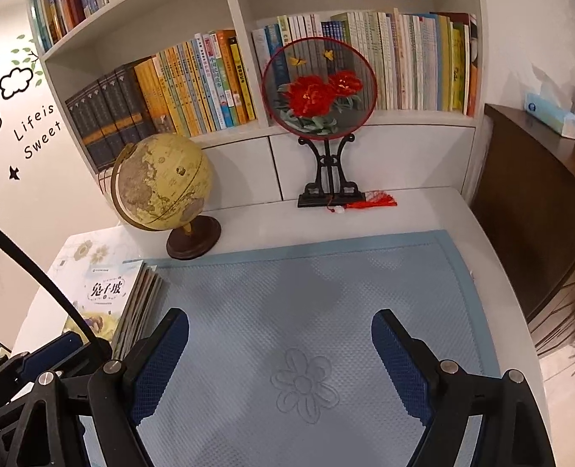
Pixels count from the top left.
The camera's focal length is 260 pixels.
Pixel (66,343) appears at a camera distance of 11.6 centimeters.
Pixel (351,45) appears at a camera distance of 40.4 centimeters.
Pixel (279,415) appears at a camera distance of 28.3 centimeters.
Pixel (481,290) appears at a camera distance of 35.5 centimeters.
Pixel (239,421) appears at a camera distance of 28.1 centimeters.
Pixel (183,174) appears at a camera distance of 40.4 centimeters.
